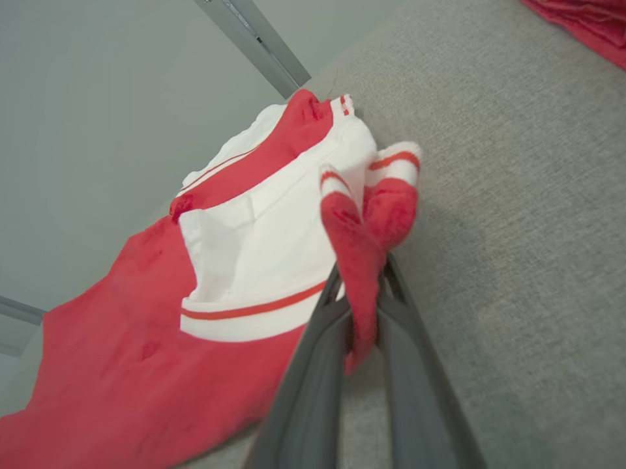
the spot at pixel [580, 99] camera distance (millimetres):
118
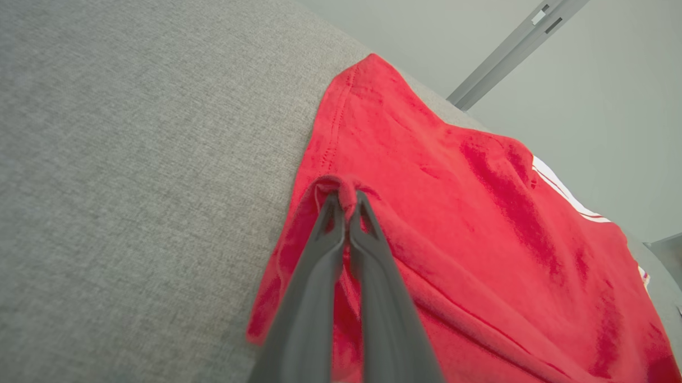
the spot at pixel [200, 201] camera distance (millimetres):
116
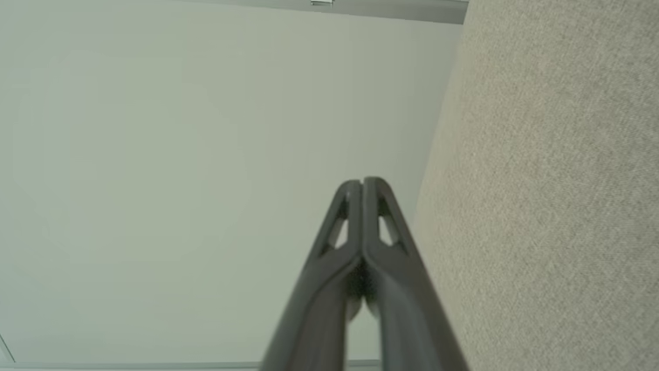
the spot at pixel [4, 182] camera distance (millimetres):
670
